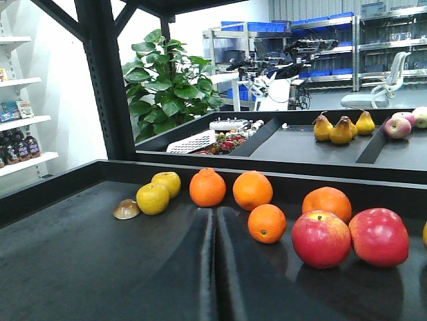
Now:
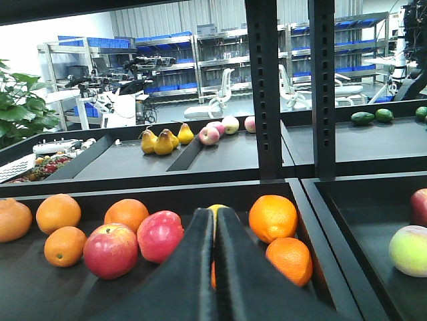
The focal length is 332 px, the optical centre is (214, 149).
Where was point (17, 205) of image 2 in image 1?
[215, 175]
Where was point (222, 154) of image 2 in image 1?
[416, 150]
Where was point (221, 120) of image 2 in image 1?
[411, 110]
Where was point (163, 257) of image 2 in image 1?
[384, 260]
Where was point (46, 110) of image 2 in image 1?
[212, 90]
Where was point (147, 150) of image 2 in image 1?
[320, 137]
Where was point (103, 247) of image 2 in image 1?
[316, 234]
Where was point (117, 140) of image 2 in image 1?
[284, 124]
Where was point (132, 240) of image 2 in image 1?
[347, 233]
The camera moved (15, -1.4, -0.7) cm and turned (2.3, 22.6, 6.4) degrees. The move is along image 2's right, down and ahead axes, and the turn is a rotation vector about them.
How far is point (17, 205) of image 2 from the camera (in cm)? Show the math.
Match in image 1: (215, 175)
Lens distortion: small
With the camera's turn undone = (215, 175) rotated by (-2.3, -22.6, -6.4) degrees = (81, 199)
Disparity in x = 81 - 17 = 64 px
Pixels from centre = 81 - 214 = -133 px
Depth = (focal length * move right - pixels from centre * move ahead) / disparity = (332 * 15 - (-133) * (-0.7)) / 64 = (4980 - 93.1) / 64 = 4886.9 / 64 = 76.4 cm
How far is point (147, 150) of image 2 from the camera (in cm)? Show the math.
Match in image 1: (320, 137)
Lens distortion: small
With the camera's turn undone = (320, 137) rotated by (-2.3, -22.6, -6.4) degrees = (185, 147)
Disparity in x = 185 - 147 = 38 px
Pixels from centre = 185 - 214 = -29 px
Depth = (focal length * move right - pixels from centre * move ahead) / disparity = (332 * 15 - (-29) * (-0.7)) / 38 = (4980 - 20.3) / 38 = 4959.7 / 38 = 130.5 cm
